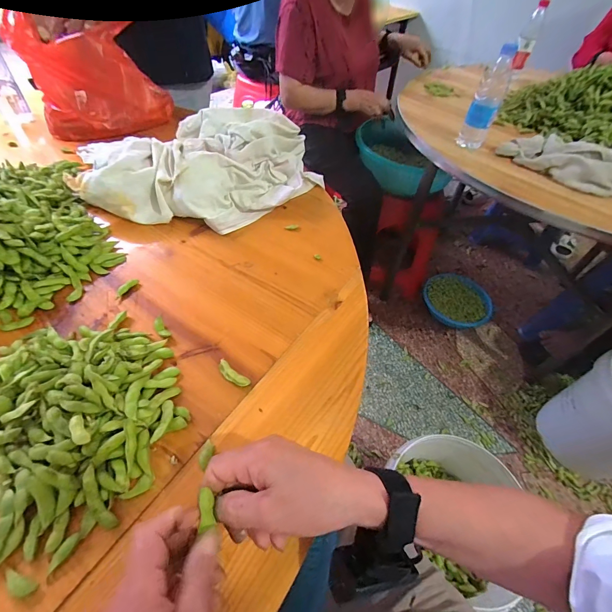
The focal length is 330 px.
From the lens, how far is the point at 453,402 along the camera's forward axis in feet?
3.983

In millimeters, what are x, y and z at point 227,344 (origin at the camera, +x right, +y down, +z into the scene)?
(-99, 48, 412)

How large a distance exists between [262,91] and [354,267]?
5.530 feet

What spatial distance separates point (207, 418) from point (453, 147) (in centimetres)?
88.9

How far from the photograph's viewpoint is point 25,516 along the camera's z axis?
0.278 m

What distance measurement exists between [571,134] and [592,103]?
9.9 cm

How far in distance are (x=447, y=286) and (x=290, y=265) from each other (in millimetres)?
1105

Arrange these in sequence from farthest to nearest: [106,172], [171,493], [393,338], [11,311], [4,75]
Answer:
[393,338], [4,75], [106,172], [11,311], [171,493]

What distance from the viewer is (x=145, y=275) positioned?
18.80 inches

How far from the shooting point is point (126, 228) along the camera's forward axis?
1.762 feet

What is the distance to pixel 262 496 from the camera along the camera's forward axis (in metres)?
0.241

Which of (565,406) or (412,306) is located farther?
(412,306)

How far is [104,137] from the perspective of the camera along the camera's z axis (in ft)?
2.342

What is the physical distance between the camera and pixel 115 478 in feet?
0.985

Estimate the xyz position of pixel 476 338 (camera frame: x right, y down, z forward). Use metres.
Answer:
(0.718, 0.136, 1.385)

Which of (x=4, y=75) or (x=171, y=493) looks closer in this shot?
(x=171, y=493)

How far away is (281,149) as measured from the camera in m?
0.648

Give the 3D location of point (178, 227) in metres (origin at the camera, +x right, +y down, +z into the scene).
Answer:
(-0.211, -0.131, 0.545)

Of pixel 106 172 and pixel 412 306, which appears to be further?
pixel 412 306

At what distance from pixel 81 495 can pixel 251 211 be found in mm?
452

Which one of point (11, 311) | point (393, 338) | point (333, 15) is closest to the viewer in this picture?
point (11, 311)

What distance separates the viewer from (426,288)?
1427mm

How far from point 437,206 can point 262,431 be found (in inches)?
42.77
